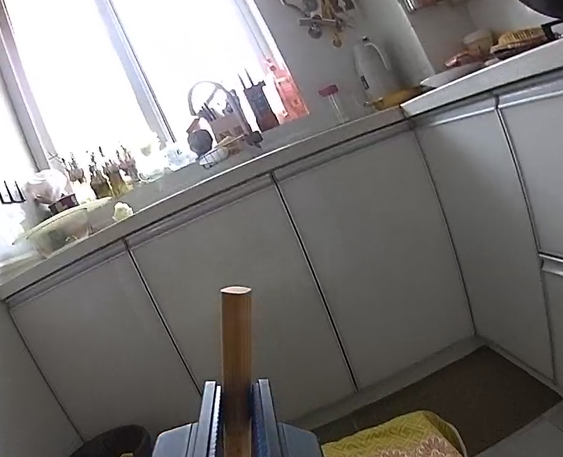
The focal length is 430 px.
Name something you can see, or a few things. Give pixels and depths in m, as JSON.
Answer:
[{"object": "single chopstick", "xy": [236, 345], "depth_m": 0.112}]

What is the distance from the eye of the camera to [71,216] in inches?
48.02

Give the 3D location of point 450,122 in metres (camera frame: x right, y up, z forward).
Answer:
(0.387, 0.250, 0.915)

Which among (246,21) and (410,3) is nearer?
(410,3)

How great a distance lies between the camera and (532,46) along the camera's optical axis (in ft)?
3.027

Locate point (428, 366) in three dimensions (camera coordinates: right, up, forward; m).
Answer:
(0.448, -0.398, 1.188)

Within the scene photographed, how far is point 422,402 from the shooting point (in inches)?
43.31

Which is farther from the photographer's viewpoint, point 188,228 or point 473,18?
point 473,18

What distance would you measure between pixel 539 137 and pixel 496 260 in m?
0.391

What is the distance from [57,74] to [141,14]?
1.473 ft

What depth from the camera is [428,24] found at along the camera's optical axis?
1.314 m

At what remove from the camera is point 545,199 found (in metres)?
0.691

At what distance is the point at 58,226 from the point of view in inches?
47.54

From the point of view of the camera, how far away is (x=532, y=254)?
788mm

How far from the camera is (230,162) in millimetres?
1486

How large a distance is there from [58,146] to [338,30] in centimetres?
124.1

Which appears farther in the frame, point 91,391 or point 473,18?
point 473,18

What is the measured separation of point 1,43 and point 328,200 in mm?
1659
